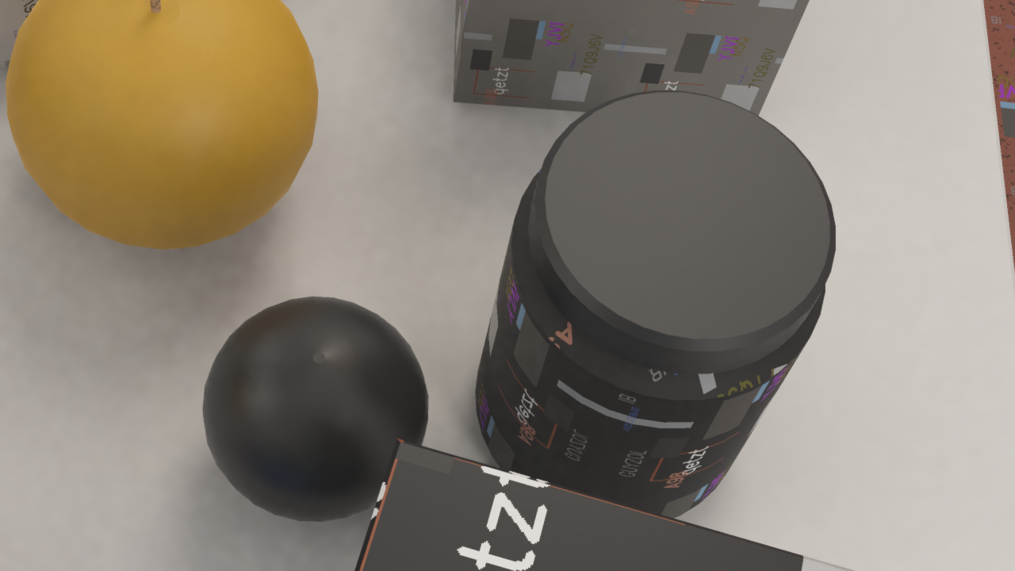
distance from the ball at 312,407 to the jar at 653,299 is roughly 8.8 cm
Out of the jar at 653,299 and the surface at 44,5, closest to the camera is the jar at 653,299.
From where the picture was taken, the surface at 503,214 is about 48.3 cm away.
